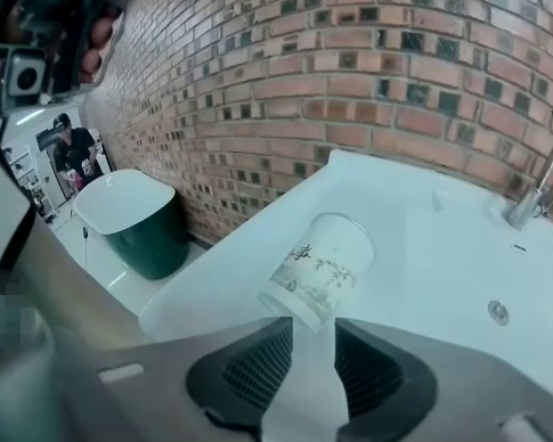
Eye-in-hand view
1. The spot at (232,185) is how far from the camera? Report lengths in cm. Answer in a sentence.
The distance between the lens and the spot at (232,185) is 78.4cm.
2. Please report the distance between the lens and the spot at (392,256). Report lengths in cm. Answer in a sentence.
The spot at (392,256) sits 20.1cm from the camera.
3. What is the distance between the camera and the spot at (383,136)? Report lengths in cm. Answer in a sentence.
Relative to the camera, the spot at (383,136) sits at a depth of 34.4cm.
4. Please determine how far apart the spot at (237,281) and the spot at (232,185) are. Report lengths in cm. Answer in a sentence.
distance from the spot at (237,281) to the spot at (232,185) is roughly 66.7cm
